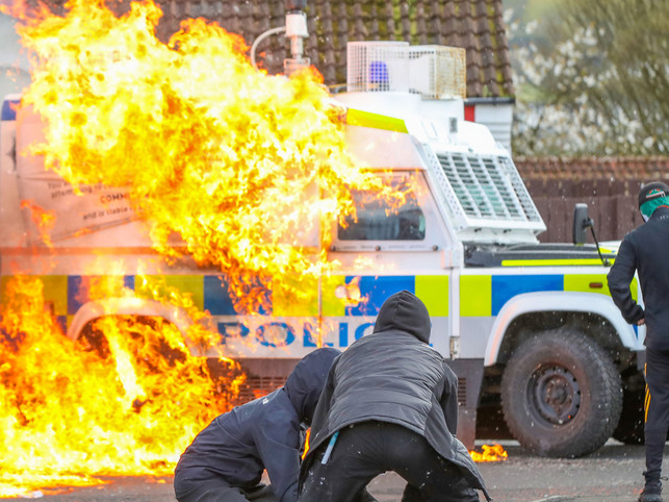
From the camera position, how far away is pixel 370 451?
9.88 m

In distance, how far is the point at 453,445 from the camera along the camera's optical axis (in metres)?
10.2

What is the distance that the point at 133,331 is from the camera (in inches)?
804

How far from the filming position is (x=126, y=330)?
67.1ft

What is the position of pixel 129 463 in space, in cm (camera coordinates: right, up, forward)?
(-141, -147, 1961)

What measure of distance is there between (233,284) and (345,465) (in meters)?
10.4

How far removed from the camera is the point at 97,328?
2058cm

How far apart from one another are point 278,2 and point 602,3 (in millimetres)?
19232

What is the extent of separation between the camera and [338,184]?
66.9 ft

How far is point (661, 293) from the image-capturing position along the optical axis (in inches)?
627

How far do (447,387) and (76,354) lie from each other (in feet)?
33.0

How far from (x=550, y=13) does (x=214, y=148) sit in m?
44.4

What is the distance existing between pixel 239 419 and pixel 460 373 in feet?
31.1

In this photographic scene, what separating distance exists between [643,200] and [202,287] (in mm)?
4647

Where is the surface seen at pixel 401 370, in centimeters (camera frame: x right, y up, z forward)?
(24, -43, 1022)

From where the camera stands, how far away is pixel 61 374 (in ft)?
65.9

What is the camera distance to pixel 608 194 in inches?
1502

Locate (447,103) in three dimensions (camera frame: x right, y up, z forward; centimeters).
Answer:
(90, 116, 2251)
